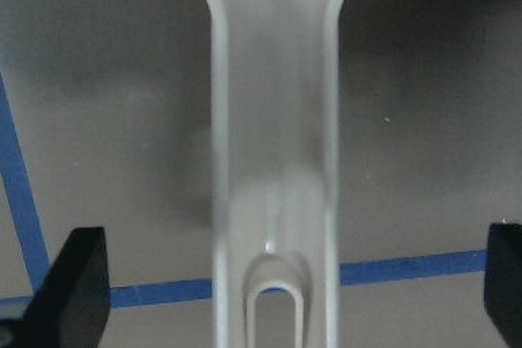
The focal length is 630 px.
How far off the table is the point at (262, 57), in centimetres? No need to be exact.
Around 7 cm

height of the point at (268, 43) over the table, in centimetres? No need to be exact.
Around 6 cm

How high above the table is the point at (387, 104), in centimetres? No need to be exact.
Around 0 cm

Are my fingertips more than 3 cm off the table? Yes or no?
Yes

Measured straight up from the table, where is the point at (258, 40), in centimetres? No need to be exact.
Around 6 cm

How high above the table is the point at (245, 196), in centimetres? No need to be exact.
Around 7 cm

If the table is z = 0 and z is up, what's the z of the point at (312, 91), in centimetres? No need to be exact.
Around 7 cm

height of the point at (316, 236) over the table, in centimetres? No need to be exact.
Around 8 cm

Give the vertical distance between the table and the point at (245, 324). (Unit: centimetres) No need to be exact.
Around 8 cm

